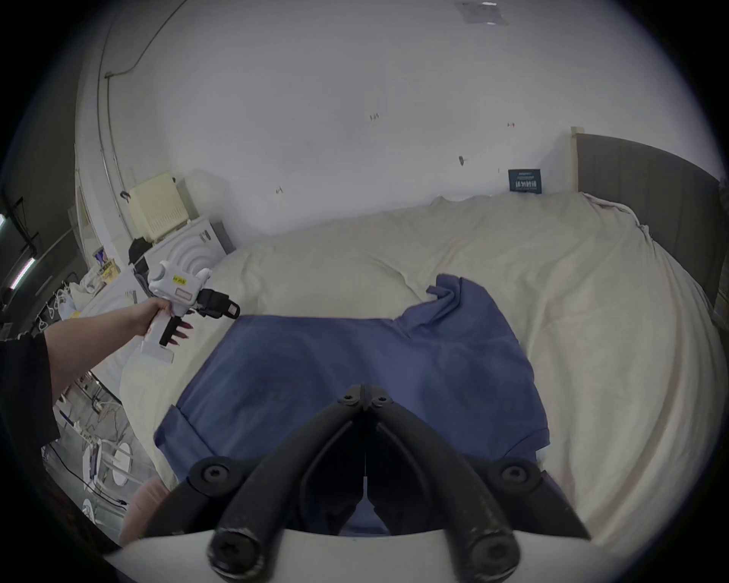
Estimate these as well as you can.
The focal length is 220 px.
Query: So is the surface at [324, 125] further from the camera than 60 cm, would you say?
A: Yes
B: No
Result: A
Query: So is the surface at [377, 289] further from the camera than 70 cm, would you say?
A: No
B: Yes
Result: A
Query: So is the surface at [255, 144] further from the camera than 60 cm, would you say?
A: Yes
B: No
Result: A
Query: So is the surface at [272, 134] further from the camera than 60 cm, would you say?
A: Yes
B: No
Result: A
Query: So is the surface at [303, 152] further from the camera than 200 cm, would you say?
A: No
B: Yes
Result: A
